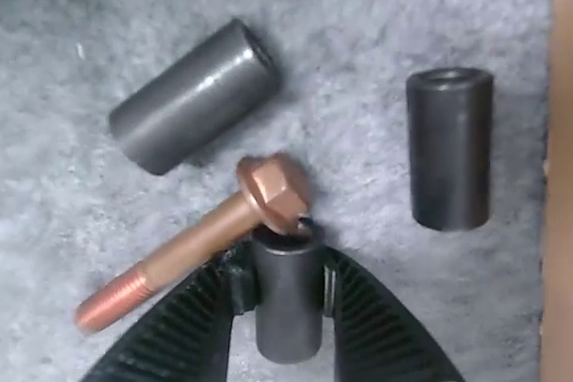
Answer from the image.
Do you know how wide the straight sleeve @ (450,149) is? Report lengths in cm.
roughly 1.7 cm
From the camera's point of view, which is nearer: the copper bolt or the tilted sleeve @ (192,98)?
the tilted sleeve
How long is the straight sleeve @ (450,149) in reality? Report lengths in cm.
roughly 3.6 cm
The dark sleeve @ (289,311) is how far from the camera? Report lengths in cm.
roughly 10.6 cm
